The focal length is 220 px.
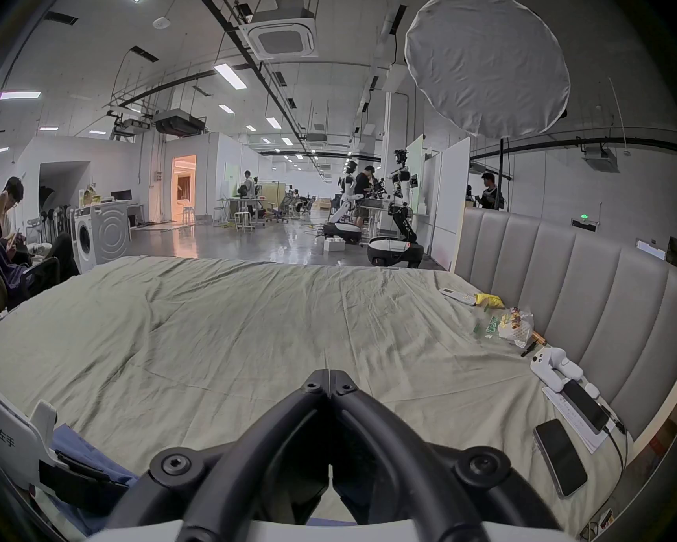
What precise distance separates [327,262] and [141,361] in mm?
2706

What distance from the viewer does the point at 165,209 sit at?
5.69 m

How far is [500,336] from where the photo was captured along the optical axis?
50.3cm

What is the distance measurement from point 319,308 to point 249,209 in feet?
19.14

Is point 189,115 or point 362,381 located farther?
point 189,115

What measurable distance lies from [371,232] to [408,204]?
5.632 feet

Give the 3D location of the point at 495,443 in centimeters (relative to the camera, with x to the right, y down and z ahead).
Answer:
(24.7, 26.3, 21.8)

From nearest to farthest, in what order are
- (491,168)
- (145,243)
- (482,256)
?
(482,256)
(145,243)
(491,168)

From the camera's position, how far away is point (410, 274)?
1009 mm

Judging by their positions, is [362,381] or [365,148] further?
[365,148]

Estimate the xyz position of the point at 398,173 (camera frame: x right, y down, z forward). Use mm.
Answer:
(723, -1168, 2474)

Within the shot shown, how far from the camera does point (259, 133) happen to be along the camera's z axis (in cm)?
646.5

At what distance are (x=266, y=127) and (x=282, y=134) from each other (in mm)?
622

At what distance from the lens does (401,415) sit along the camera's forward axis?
0.978 ft

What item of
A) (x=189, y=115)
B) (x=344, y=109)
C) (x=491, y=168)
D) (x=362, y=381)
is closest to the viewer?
(x=362, y=381)

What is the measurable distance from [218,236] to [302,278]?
4273 mm

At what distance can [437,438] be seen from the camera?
9.89 inches

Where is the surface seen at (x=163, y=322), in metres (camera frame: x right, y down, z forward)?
(-0.444, 0.130, 0.442)

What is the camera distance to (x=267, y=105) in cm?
553.4

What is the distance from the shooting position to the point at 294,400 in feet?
0.25

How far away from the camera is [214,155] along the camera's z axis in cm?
558.5

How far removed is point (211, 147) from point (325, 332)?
24.467 ft

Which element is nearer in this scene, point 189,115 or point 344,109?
point 189,115
